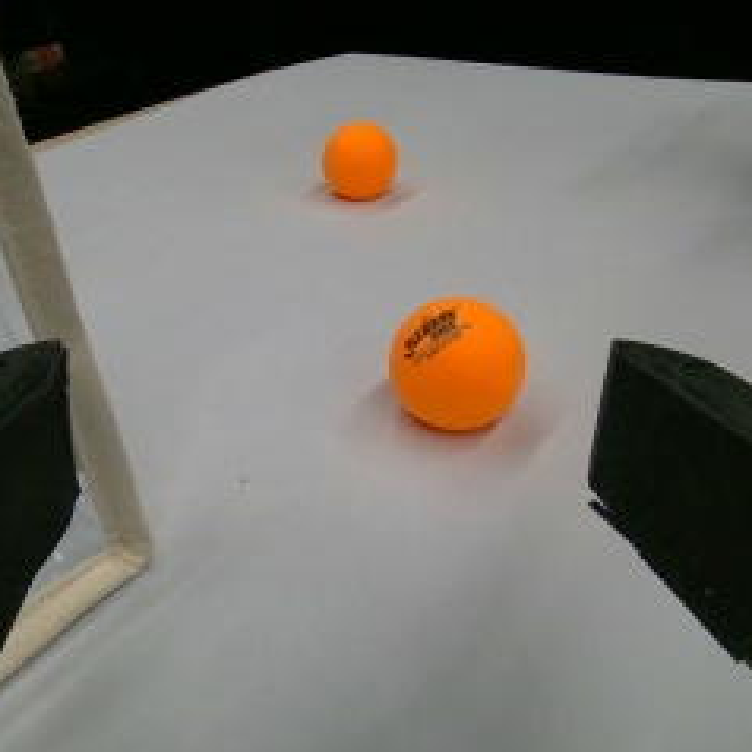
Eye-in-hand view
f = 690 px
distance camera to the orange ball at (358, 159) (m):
0.355
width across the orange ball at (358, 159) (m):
0.038
